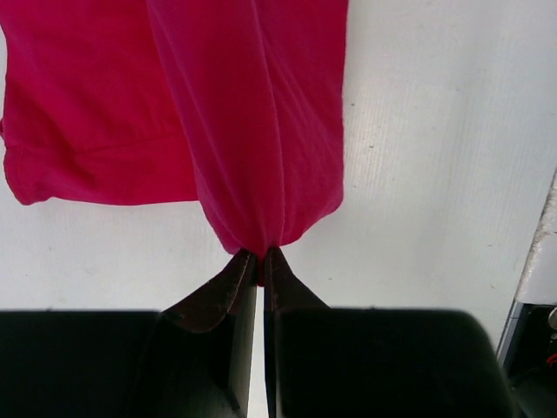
Going by depth from the camera, is point (540, 135) the nearer one relative to point (245, 240)? Answer in JSON.
=> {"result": false}
Depth estimate for point (406, 361), please. Give it in centimetres. Answer in JSON.
=> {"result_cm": 3.1}
Estimate the camera's range to point (402, 16). Give it in centimetres. Answer in JSON.
=> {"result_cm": 26.1}
Is the gap between the camera and point (36, 121) smaller than 11 cm? Answer in JSON.
=> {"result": false}
How do point (77, 84) and point (249, 129) compare, which is closer to the camera? Answer in JSON.
=> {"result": "point (249, 129)"}
Find the distance between point (36, 121) and point (402, 16). Give it in centimetres. Answer in JSON.
=> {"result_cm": 29.8}
How distant is point (406, 361) from point (77, 84), in centimetres? Answer in JSON.
=> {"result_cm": 30.4}
